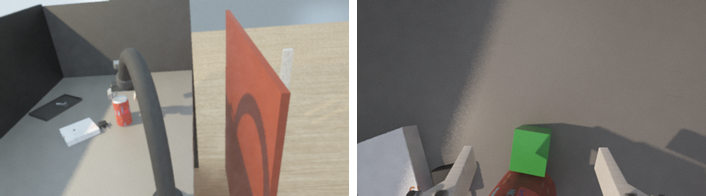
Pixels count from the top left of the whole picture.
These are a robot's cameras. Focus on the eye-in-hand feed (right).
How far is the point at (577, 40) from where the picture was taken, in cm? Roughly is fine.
21

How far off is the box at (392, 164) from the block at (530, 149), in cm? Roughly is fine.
17

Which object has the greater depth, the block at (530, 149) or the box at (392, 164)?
box

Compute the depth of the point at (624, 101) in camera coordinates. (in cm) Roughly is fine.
20

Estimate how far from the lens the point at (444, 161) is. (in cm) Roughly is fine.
23

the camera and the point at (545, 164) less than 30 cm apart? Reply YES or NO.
YES

